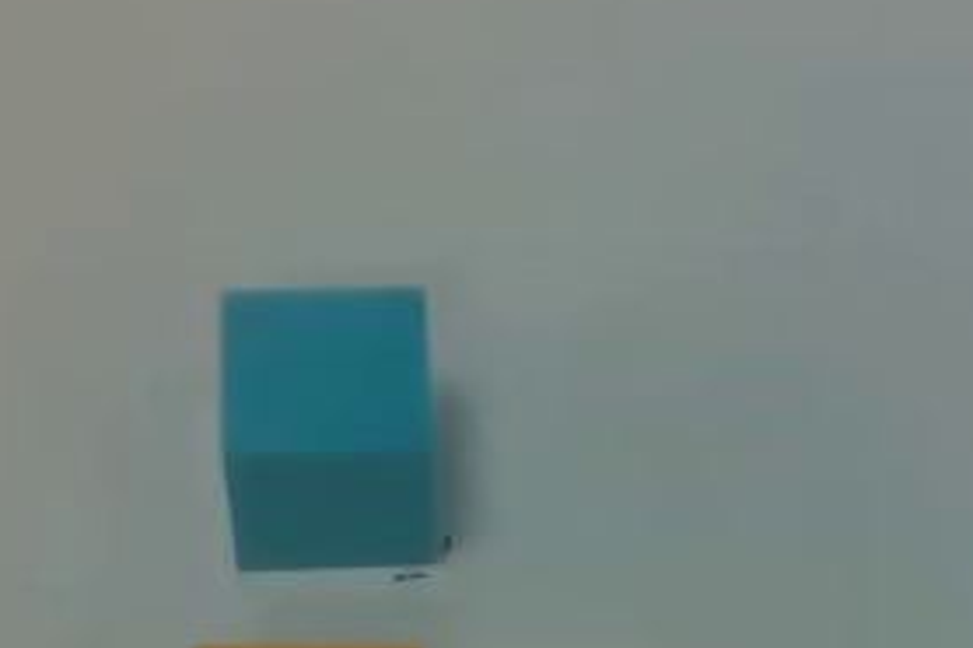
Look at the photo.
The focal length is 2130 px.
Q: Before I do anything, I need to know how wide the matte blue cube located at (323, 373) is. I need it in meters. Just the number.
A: 0.039
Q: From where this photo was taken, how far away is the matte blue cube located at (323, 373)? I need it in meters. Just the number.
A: 0.414
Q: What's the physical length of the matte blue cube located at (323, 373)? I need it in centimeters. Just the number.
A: 5.5
